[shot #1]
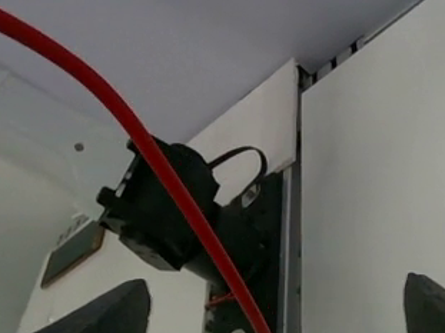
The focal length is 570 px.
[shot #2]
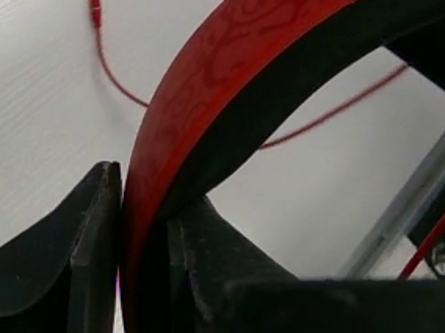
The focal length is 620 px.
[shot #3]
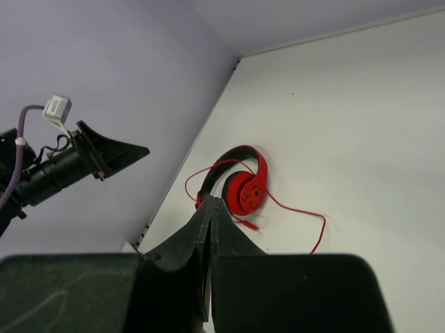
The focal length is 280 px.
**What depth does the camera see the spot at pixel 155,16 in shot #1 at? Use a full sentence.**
In camera coordinates, the spot at pixel 155,16 in shot #1 has a depth of 686 mm.

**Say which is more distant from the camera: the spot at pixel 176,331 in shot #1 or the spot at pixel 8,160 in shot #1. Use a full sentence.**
Comparing the spot at pixel 176,331 in shot #1 with the spot at pixel 8,160 in shot #1, the object at greater depth is the spot at pixel 176,331 in shot #1.

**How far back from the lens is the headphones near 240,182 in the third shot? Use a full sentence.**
The camera's distance to the headphones near 240,182 in the third shot comes out to 509 mm.

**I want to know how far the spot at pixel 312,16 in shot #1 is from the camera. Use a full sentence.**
The spot at pixel 312,16 in shot #1 appears at a camera distance of 649 mm.

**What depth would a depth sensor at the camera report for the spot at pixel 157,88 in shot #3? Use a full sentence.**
The camera depth at the spot at pixel 157,88 in shot #3 is 820 mm.

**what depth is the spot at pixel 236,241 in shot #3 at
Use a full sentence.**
Judging by eye, the spot at pixel 236,241 in shot #3 is 87 mm from the camera.

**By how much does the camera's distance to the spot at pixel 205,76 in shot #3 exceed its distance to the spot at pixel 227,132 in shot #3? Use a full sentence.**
The depth gap between the spot at pixel 227,132 in shot #3 and the farther spot at pixel 205,76 in shot #3 is 129 mm.

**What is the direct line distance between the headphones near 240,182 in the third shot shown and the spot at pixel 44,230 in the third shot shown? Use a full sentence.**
From the headphones near 240,182 in the third shot shown to the spot at pixel 44,230 in the third shot shown it is 581 mm.

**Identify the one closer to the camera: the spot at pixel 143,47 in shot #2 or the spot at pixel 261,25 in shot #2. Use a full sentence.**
Comparing how far the spot at pixel 143,47 in shot #2 and the spot at pixel 261,25 in shot #2 are from the camera, the nearer is the spot at pixel 261,25 in shot #2.

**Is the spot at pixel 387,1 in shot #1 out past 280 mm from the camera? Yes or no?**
yes

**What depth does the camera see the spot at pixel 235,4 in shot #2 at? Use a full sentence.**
Relative to the camera, the spot at pixel 235,4 in shot #2 sits at a depth of 113 mm.

